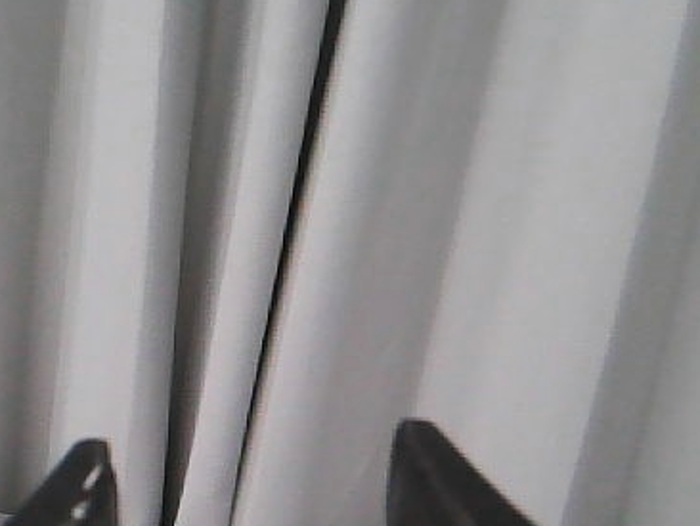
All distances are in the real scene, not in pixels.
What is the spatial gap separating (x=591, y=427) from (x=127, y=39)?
0.413 meters

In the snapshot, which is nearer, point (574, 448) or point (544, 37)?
point (544, 37)

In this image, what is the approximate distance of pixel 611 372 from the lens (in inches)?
26.54

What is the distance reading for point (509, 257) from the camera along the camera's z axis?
677 mm

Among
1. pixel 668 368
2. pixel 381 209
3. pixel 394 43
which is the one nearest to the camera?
pixel 394 43

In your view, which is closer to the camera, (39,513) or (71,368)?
(39,513)

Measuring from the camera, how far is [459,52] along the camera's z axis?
64.5 cm

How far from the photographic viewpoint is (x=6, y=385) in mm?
702

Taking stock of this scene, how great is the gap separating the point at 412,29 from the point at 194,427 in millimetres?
324

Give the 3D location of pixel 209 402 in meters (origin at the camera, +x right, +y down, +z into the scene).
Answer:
(-0.101, 0.101, 0.675)

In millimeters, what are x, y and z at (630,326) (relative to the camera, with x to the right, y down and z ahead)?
(189, 43, 670)

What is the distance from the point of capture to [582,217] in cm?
64.7

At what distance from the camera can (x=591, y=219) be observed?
645mm

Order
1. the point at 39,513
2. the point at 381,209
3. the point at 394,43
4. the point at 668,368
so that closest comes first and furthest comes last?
1. the point at 39,513
2. the point at 394,43
3. the point at 381,209
4. the point at 668,368

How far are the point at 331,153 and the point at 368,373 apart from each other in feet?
0.561

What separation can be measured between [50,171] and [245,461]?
25.7cm

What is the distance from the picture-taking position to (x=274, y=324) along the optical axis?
2.202 feet

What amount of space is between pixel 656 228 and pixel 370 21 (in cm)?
23.4

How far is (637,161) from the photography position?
0.627m

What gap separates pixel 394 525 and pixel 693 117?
1.917ft

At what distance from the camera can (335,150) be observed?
627 mm

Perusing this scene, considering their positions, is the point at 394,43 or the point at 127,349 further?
the point at 127,349

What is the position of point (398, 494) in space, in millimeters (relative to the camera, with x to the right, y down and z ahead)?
(5, 26, 107)
